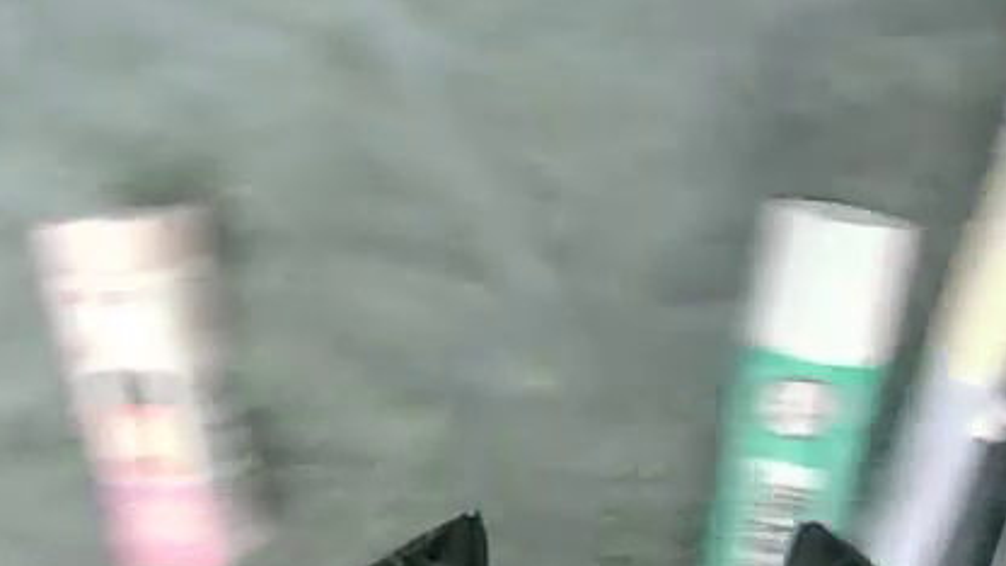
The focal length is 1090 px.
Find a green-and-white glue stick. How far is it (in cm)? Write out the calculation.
Position in the image: (801, 431)
Edges: (722, 433), (862, 461)
Apparent size = sqrt((862 - 722)^2 + (461 - 433)^2) = 143 px
Physical size: about 2.4 cm
Depth = focal length * physical size / apparent size = 1090 * 2.4 / 143 = 18.3 cm
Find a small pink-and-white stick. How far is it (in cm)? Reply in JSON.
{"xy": [146, 397], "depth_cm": 16.9}
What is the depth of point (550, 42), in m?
0.168
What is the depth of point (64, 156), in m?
0.173
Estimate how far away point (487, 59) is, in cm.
16.9
